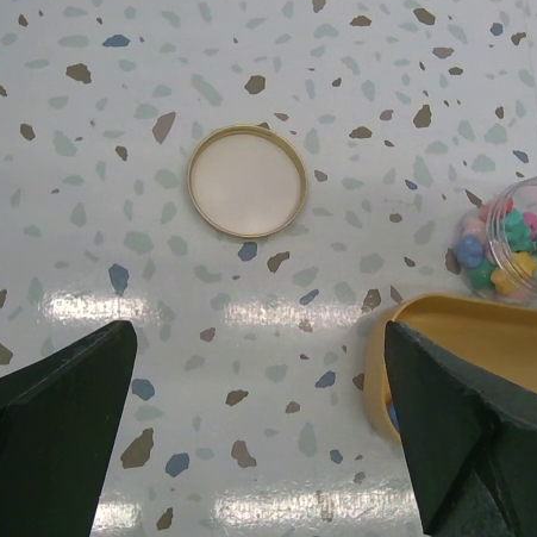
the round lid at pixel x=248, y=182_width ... 0.087 m
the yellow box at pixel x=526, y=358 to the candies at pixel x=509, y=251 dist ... 0.084 m
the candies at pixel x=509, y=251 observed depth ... 0.331 m
